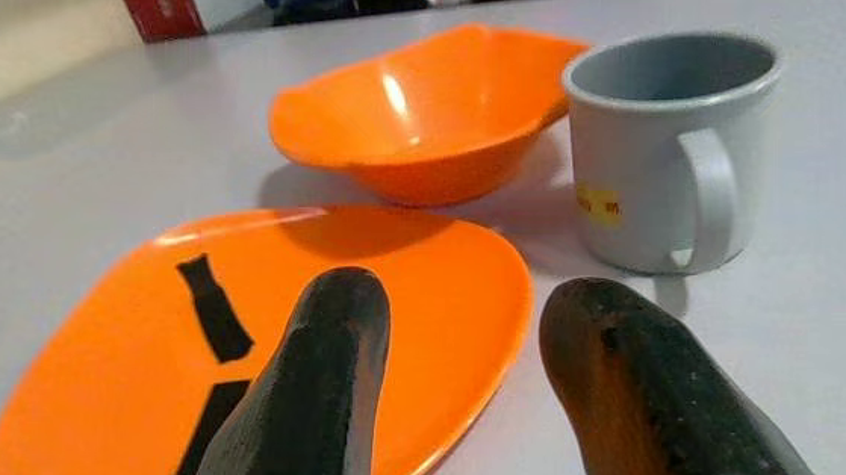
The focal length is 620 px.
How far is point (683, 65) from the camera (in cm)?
27.3
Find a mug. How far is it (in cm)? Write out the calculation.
Position in the image: (669, 167)
Edge pixels: (572, 163), (762, 147)
Size in pixels = sqrt((762 - 572)**2 + (163 - 147)**2) = 191 px
Real size ~ 7.0 cm
Depth = focal length * real size / size in pixels = 620 * 7.0 / 191 = 22.7 cm
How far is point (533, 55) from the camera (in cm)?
37.5
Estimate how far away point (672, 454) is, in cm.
6.2
